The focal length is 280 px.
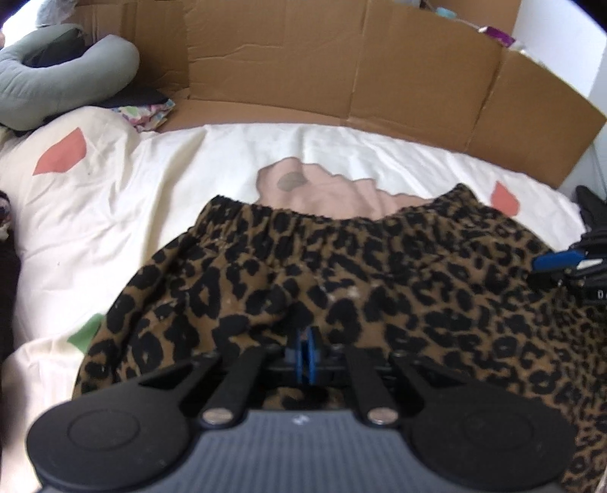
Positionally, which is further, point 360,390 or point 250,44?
point 250,44

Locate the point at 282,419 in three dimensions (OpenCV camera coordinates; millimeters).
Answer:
(-5, 36, 59)

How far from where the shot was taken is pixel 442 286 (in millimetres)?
173

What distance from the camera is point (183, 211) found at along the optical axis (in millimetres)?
228

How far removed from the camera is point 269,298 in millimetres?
151

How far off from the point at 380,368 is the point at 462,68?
38.7cm

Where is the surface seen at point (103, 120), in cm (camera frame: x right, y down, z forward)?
(-23.8, -17.3, 24.2)

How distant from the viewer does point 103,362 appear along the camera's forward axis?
0.12m

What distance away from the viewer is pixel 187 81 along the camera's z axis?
39.7 cm

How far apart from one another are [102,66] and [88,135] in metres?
0.12

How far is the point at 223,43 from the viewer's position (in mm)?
348

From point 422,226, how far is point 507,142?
0.28m

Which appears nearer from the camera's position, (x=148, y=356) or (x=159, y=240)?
(x=148, y=356)

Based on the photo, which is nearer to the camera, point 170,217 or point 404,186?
point 170,217

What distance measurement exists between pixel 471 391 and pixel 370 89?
1.358 feet

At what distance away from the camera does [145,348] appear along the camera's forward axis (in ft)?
0.41

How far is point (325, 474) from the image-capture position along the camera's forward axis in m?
0.04

